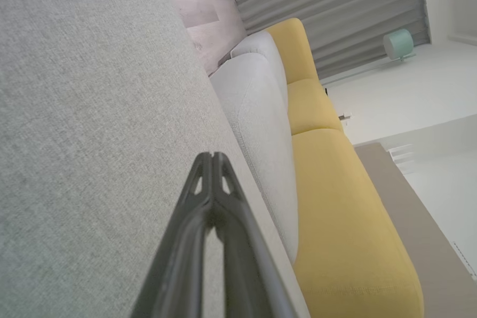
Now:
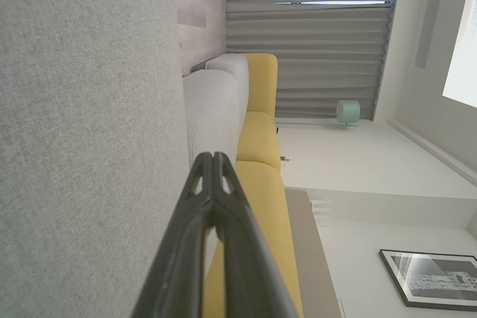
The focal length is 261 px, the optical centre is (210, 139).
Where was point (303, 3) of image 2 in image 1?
out of view
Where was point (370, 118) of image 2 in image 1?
[427, 41]
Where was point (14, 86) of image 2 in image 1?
[58, 101]
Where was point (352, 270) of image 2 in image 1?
[459, 208]
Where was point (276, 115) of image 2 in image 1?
[320, 77]
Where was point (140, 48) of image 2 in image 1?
[151, 49]
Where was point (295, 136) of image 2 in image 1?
[348, 90]
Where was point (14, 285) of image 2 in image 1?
[107, 253]
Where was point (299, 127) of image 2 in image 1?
[349, 80]
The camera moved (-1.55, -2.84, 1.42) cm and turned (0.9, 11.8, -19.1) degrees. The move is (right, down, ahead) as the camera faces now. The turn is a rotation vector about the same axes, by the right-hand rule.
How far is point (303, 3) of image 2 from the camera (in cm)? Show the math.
Match in image 1: out of view, so can't triangulate
Estimated depth ≈ 316.0 cm
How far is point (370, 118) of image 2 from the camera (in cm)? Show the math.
Match in image 1: (427, 41)
Lens distortion: too large to triangulate
Estimated depth ≈ 349.9 cm
